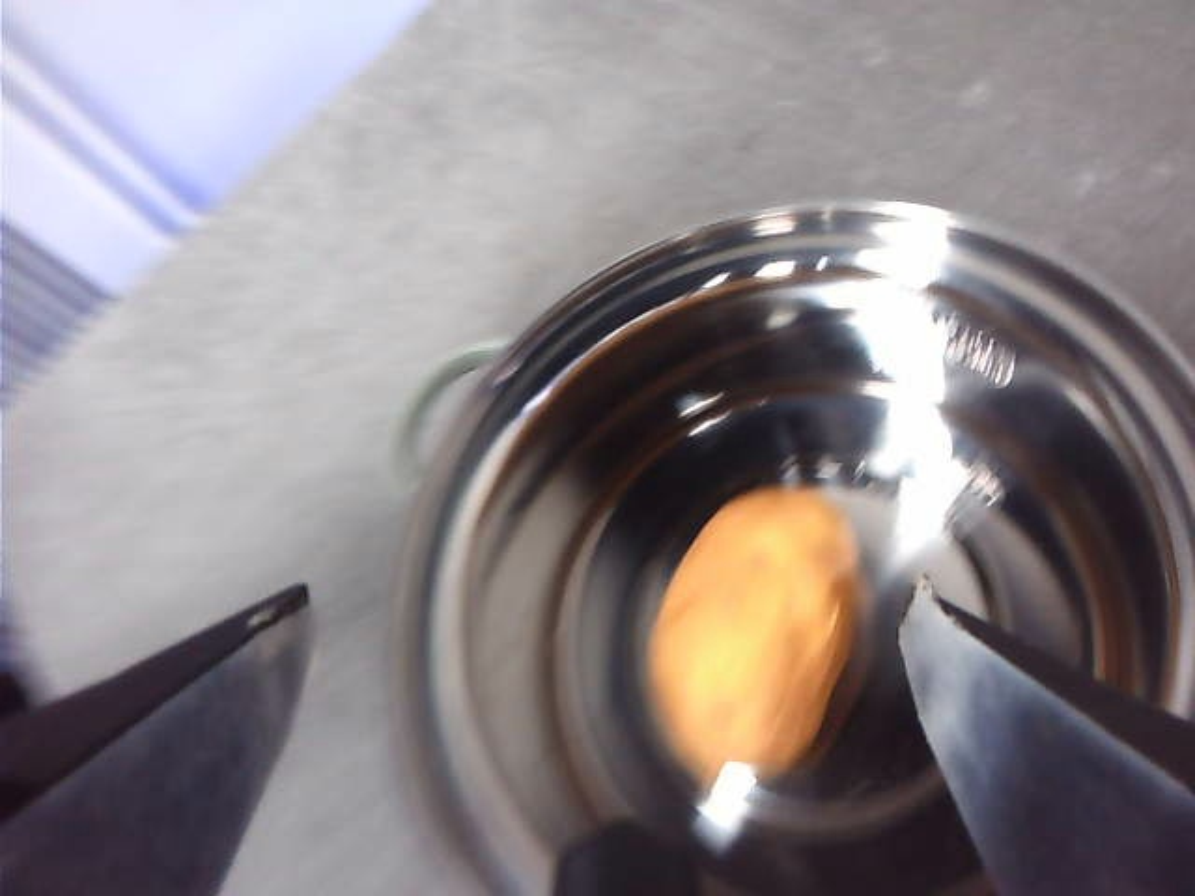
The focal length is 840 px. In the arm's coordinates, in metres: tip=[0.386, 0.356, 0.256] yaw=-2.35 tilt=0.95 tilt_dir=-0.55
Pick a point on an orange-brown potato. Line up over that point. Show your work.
Orange-brown potato: at (753, 635)
Going straight down, the gripper lands at: (753, 775)
Error right in the image: about 0.006 m
Error up in the image: about 0.035 m
Image right, in the arm's axes = (cos(yaw), sin(yaw)) = (cos(-2.35), sin(-2.35)) = (-0.703, -0.711)
Image up, in the arm's axes = (-sin(yaw), cos(yaw)) = (0.711, -0.703)
Move = error right * image right + error up * image up = 0.006 * (-0.703, -0.711) + 0.035 * (0.711, -0.703) = (0.021, -0.029) m
Goal = tip + move = (0.386, 0.356) + (0.021, -0.029) = (0.407, 0.327) m
Distance to move = sqrt(0.021^2 + (-0.029)^2) = 0.036 m
Lined up already (within 0.02 m)? 0.036 >= 0.02, so no
